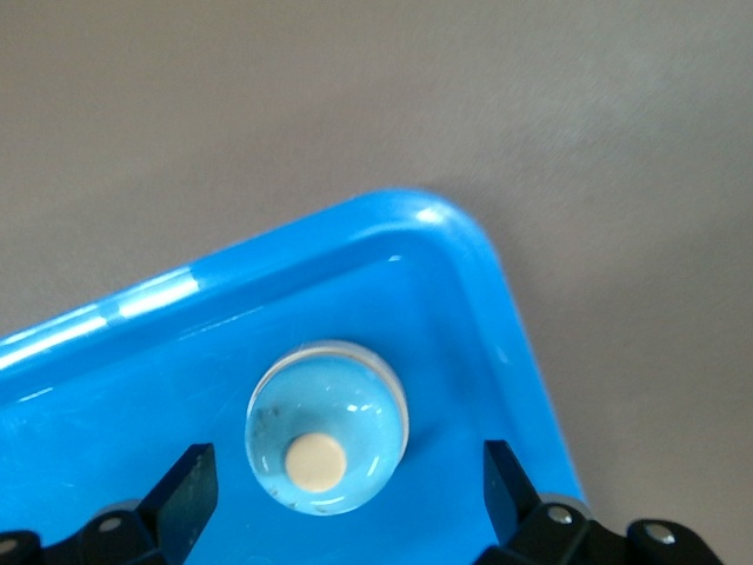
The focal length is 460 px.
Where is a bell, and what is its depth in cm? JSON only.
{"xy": [326, 427], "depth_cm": 15.4}
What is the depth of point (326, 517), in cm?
19.6
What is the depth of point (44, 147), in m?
0.187
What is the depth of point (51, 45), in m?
0.184
